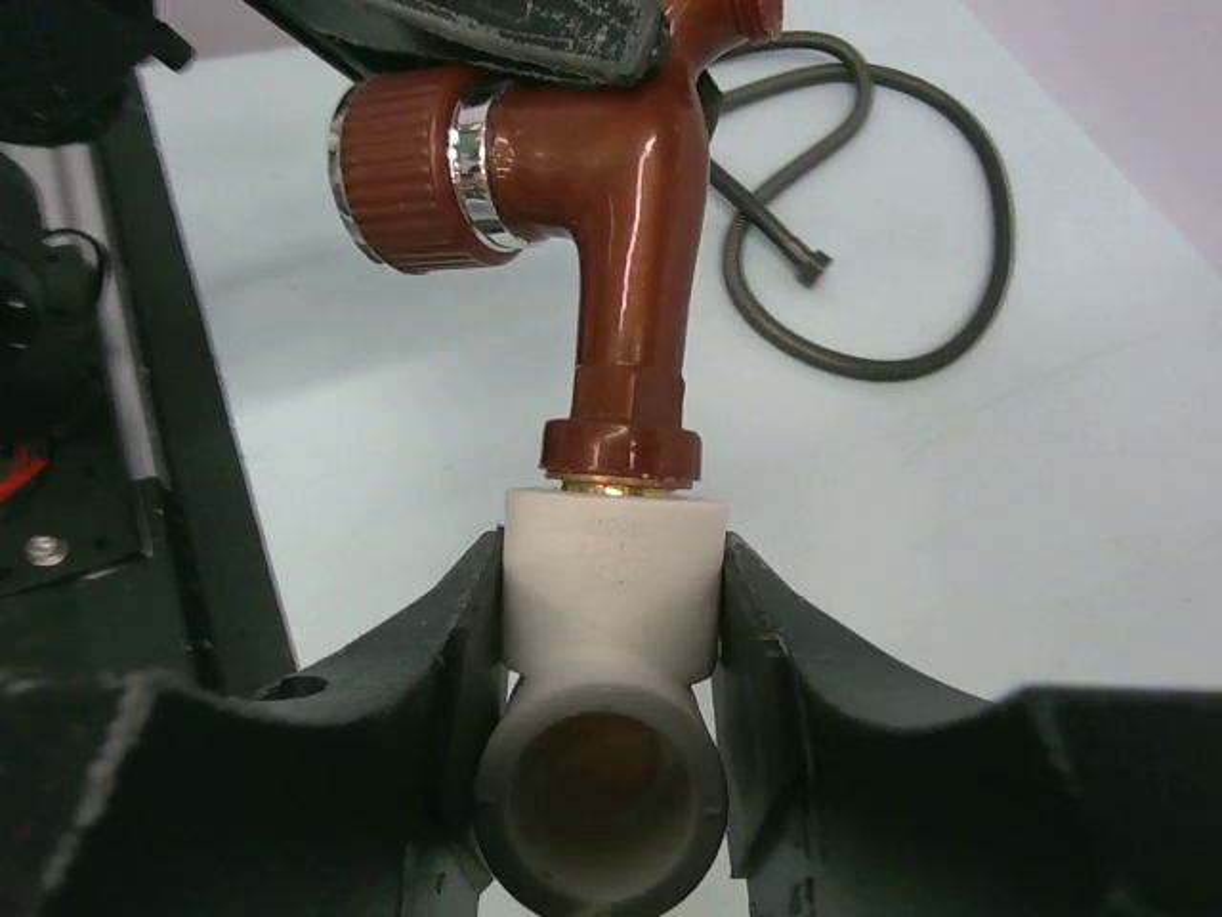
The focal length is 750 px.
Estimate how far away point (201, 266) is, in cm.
43.1
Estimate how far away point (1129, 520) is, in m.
0.451
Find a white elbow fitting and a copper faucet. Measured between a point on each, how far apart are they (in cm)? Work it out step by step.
White elbow fitting: pixel (600, 784), depth ≈ 11.1 cm
Copper faucet: pixel (461, 167), depth ≈ 12.9 cm
Gap in the image plane ≈ 10.2 cm
Depth gap = 12.9 - 11.1 = 1.8 cm
Straight-line distance = sqrt(gap in the image plane^2 + depth gap^2) = sqrt(10.2^2 + 1.8^2) = 10.4 cm
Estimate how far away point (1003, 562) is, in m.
0.423
